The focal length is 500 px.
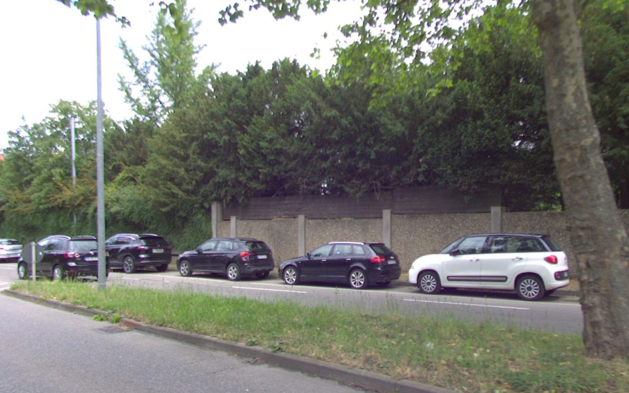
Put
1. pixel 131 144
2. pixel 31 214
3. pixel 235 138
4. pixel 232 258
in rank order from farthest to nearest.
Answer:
pixel 31 214 > pixel 131 144 > pixel 235 138 > pixel 232 258

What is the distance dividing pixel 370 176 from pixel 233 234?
25.0ft

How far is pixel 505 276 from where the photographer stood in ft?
39.6

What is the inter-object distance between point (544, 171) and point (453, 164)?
278 cm

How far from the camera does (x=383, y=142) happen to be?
690 inches

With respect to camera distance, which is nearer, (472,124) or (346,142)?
(472,124)

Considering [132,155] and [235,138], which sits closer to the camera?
[235,138]

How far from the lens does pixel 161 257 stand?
21.4 m

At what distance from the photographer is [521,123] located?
15377 mm

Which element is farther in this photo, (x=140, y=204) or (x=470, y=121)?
(x=140, y=204)

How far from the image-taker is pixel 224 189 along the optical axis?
23018 millimetres

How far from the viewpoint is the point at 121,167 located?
90.0 ft

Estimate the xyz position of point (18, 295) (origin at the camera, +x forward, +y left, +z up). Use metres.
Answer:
(12.66, 7.54, -2.47)

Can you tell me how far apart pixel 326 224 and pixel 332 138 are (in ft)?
11.1

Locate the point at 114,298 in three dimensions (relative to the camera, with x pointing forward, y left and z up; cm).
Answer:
(1008, 406, -203)

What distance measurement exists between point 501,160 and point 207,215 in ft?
46.4

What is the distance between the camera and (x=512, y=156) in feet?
51.5

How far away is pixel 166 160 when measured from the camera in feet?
77.5

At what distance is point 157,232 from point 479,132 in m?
17.3

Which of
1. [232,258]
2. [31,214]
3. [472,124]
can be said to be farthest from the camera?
[31,214]

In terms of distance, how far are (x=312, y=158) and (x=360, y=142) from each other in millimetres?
3132

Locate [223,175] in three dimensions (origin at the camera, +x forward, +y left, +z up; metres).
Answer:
(22.63, 4.08, 0.91)

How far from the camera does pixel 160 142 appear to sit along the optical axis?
2391 cm
